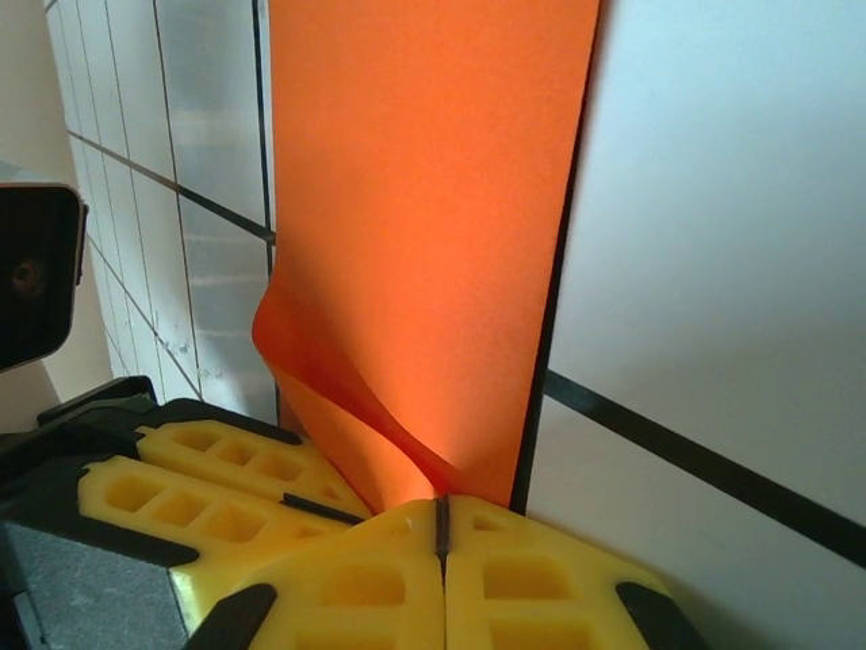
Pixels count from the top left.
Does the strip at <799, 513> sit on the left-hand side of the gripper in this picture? No.
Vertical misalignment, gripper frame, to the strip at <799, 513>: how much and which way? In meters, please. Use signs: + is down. -0.033
